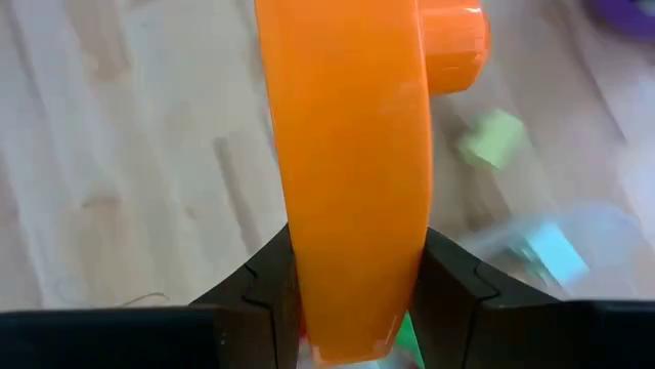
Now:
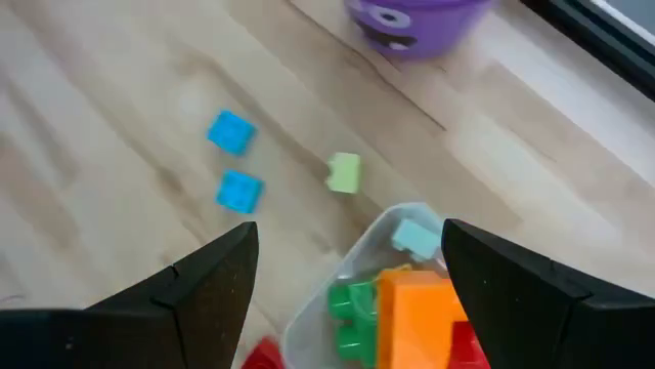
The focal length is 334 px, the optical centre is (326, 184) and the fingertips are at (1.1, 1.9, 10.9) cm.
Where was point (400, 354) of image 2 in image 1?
out of view
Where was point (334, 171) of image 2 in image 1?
[484, 130]
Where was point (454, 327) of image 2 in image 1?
out of view
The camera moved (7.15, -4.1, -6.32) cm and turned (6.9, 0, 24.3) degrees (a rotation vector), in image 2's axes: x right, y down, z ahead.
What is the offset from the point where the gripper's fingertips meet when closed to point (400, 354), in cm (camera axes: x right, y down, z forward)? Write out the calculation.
In image 1: out of view, so can't triangulate
Depth ≈ 19.9 cm
Right of the camera = (x − centre x) × depth / focal length = (400 − 326) × 19.9 / 334 = 4.4 cm
Down from the camera = (y − centre y) × depth / focal length = (354 − 184) × 19.9 / 334 = 10.1 cm
Offset = (right, down, depth) − fingertips = (4.4, 10.1, 19.9) − (1.1, 1.9, 10.9) = (3.3, 8.2, 9.0) cm
Between the fingers? no
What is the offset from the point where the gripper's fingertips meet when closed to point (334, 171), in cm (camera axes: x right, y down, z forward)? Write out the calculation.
In image 1: (484, 130)
Lens distortion: small
With the camera's turn undone = (484, 130) rotated by (-6.9, 0, -24.3) degrees = (453, 111)
Shift in x = 453 − 334 = 119 px
Pixels from centre = 453 − 326 = 127 px
Depth = (focal length × move right − pixels from centre × move ahead) / shift = (334 × 7.15 − 127 × (-6.32)) / 119 = (2388.1 − (-802.64)) / 119 = 3190.74 / 119 = 26.8 cm
Right of the camera = (x − centre x) × depth / focal length = (334 − 326) × 26.8 / 334 = 0.6 cm
Down from the camera = (y − centre y) × depth / focal length = (171 − 184) × 26.8 / 334 = -1.0 cm
Offset = (right, down, depth) − fingertips = (0.6, -1.0, 26.8) − (1.1, 1.9, 10.9) = (-0.5, -2.9, 15.9) cm
Between the fingers? no
